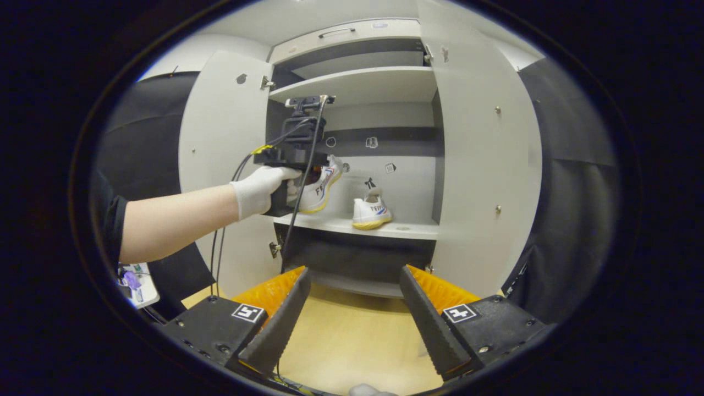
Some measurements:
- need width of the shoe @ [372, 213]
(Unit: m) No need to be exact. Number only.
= 0.08
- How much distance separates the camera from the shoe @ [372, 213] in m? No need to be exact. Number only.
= 0.42
